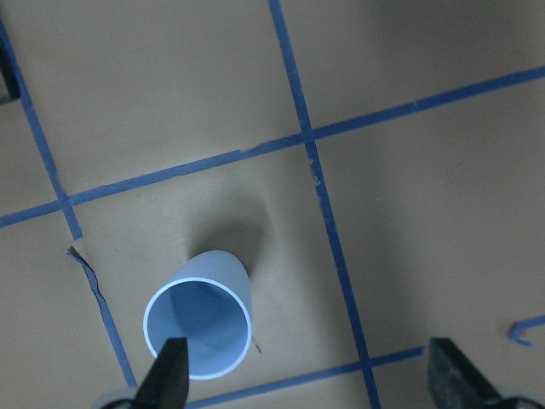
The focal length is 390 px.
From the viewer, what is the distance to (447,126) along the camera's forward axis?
0.360m

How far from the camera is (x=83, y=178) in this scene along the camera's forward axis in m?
0.369

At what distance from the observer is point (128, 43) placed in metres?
0.346

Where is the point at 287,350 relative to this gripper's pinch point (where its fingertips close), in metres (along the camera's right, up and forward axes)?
(0.000, -0.090, 0.243)

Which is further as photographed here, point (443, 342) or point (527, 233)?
point (527, 233)

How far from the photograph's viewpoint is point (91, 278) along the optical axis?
38.8 cm

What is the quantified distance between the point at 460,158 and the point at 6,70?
417 mm

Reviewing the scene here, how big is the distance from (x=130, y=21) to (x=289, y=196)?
0.208 meters

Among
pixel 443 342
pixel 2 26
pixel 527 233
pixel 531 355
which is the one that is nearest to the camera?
pixel 443 342

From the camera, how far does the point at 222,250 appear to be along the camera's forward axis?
1.255ft

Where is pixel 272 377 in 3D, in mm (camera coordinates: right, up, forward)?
(-3, -178, 409)

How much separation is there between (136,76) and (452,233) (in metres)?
0.327

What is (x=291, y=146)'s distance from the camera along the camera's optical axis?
0.364 m

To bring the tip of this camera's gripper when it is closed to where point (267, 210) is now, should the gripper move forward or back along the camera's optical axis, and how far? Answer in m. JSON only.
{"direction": "forward", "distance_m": 0.215}

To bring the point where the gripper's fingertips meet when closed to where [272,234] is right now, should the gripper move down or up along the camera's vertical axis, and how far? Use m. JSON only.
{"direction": "up", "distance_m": 0.030}

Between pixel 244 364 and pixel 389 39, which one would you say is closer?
pixel 389 39

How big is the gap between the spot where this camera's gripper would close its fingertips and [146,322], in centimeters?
16.5

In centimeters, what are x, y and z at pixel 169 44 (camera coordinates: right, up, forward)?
(-9.3, 14.2, 34.7)

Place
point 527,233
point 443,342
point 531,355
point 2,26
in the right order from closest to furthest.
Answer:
point 443,342
point 2,26
point 527,233
point 531,355

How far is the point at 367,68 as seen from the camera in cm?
35.1

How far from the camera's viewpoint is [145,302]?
1.291 ft

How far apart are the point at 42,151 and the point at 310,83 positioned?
25.4 cm

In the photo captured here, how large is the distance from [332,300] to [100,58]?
31.2cm

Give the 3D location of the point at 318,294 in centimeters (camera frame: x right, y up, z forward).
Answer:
(4.3, -8.8, 39.2)

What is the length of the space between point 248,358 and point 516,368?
278 mm

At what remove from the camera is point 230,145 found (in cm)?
36.3
